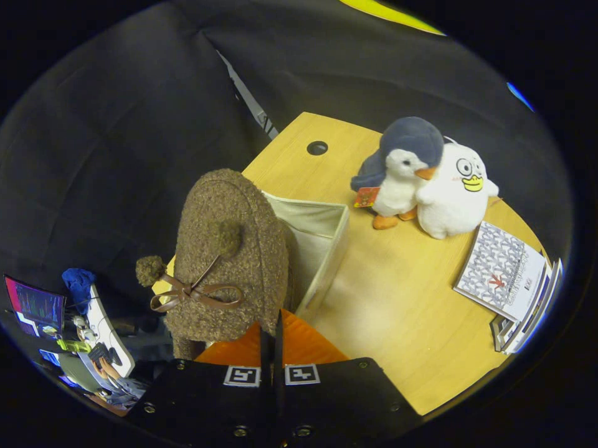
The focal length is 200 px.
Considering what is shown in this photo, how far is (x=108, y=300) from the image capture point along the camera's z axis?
646 mm

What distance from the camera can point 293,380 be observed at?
0.056 metres

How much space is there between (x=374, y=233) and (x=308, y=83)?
0.572m

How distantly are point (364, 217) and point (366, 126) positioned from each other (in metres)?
0.365

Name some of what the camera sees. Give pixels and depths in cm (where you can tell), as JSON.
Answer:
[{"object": "beige fabric storage box", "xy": [325, 239]}, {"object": "white plush duck", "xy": [455, 193]}, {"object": "grey-and-white plush penguin", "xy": [403, 168], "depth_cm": 25.4}, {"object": "light wooden tabletop", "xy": [397, 305], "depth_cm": 33.0}]

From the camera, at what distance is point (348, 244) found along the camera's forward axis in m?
0.406

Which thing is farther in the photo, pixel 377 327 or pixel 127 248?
pixel 127 248

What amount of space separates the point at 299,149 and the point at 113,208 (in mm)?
742

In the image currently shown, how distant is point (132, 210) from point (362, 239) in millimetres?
842

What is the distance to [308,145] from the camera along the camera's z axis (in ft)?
1.789

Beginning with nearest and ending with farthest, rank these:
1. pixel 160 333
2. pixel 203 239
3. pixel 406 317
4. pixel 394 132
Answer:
1. pixel 203 239
2. pixel 394 132
3. pixel 406 317
4. pixel 160 333

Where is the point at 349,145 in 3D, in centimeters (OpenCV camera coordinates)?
(14.1, -24.4, 50.8)

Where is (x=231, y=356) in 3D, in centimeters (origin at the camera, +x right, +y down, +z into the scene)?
(-3.1, 7.5, 7.6)

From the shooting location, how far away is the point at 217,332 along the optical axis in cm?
9.8

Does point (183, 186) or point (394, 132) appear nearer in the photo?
point (394, 132)

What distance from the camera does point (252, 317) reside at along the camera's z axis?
4.28 inches

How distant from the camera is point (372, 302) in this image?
0.346 metres

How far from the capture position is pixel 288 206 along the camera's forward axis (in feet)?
0.952
